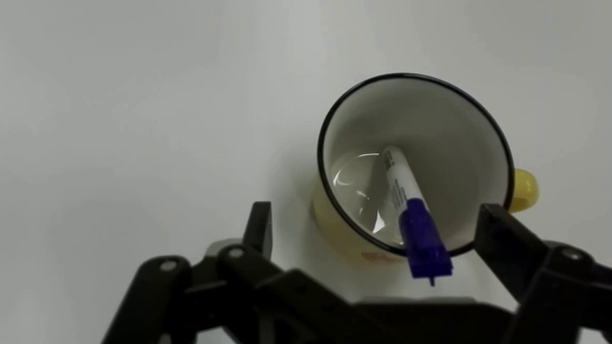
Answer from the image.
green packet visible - No.
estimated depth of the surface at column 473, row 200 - 200 mm.
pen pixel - column 423, row 238
